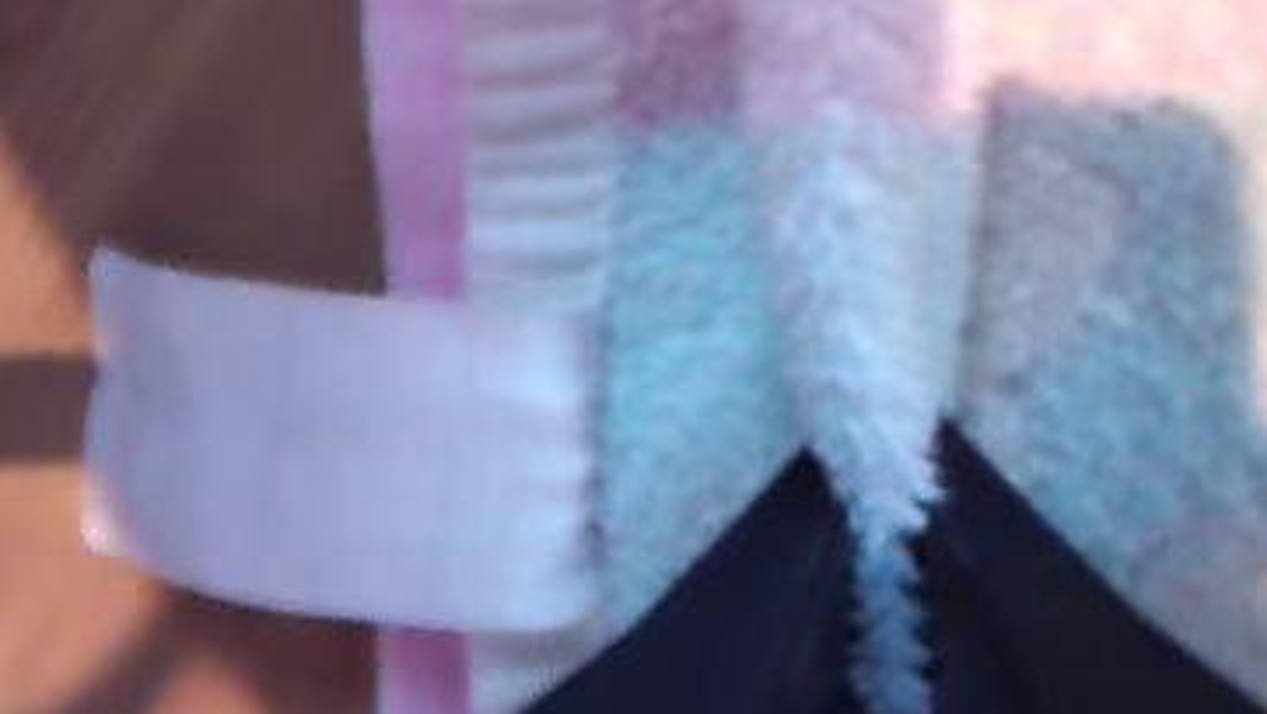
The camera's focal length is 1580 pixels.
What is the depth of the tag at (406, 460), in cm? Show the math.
Physical span ~ 4.8 cm
Endpoints: (89, 418), (585, 484)
Apparent span = sqrt((585 - 89)**2 + (484 - 418)**2) = 500 px
Depth = focal length * physical span / apparent span = 1580 * 4.8 / 500 = 15.2 cm
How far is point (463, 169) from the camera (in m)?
0.147
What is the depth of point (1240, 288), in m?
0.151
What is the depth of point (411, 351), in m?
0.147
